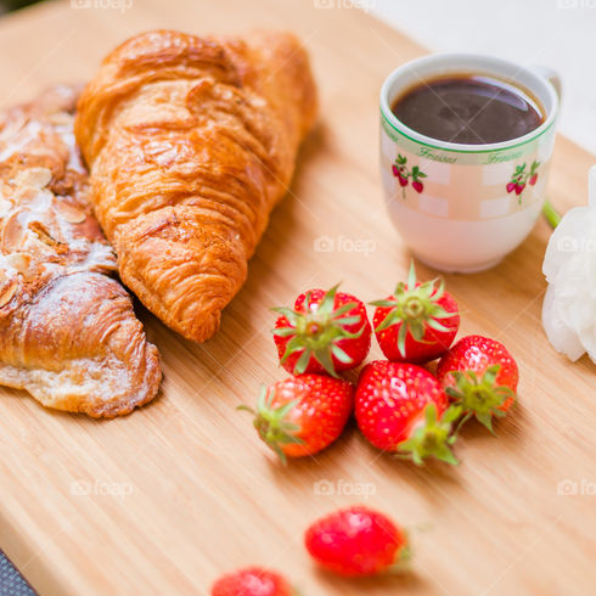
For a two-finger grasp, how wide is the strawberry at (303, 414)? -> 2.8 cm
What is the real-world size of the black coffee at its longest? -> 5.9 cm
Can you estimate how far the croissant at (33, 269) is from the black coffee at (468, 110)? -> 17.6 cm
Jaw opening for the white ceramic mug? -> 6.5 cm
How far is the black coffee from where the picture was taken? -> 51.4 cm
Tell me how far into the scene the croissant at (33, 269) sits, measured from the camera. -> 49.7 cm
